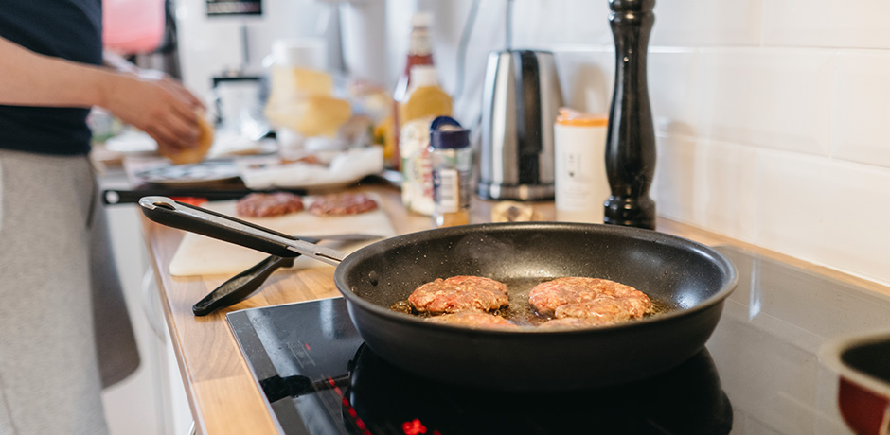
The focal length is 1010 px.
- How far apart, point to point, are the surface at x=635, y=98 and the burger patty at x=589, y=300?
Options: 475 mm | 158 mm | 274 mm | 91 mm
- 274 mm
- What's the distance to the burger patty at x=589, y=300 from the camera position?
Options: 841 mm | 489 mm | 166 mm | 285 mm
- 841 mm
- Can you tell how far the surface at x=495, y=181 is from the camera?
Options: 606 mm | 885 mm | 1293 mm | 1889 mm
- 1293 mm
